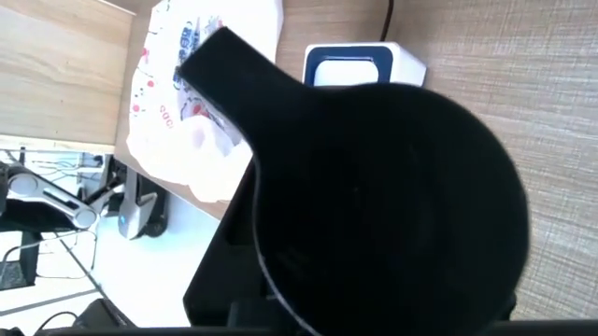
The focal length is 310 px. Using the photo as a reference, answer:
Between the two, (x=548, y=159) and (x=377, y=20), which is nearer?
(x=548, y=159)

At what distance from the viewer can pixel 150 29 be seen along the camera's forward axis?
19.16 inches

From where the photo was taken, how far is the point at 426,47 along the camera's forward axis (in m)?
0.281

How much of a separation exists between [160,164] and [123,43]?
419 millimetres

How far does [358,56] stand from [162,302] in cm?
187.6

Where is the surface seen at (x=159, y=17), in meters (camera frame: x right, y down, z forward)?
(-0.207, -0.221, 0.455)

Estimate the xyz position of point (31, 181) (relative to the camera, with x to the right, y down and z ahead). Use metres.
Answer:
(-1.273, 0.079, 1.449)

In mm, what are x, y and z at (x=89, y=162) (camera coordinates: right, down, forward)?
(-1656, -18, 2414)

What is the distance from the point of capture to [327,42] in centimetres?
35.1

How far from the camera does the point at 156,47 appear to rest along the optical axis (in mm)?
479

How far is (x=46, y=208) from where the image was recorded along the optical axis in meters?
1.706

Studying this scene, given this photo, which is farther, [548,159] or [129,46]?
[129,46]

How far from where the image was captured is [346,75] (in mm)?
253

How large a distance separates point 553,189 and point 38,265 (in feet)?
10.205

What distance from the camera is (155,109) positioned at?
475 millimetres

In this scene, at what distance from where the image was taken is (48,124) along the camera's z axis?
622 mm

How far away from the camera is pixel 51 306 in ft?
7.077

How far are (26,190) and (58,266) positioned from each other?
1268 mm

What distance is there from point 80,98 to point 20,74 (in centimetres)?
10.1

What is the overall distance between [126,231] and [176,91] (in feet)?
4.743

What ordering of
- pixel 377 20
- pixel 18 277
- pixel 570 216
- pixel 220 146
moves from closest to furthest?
pixel 570 216 < pixel 377 20 < pixel 220 146 < pixel 18 277

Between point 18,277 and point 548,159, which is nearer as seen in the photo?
point 548,159

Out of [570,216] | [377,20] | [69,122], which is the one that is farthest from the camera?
[69,122]
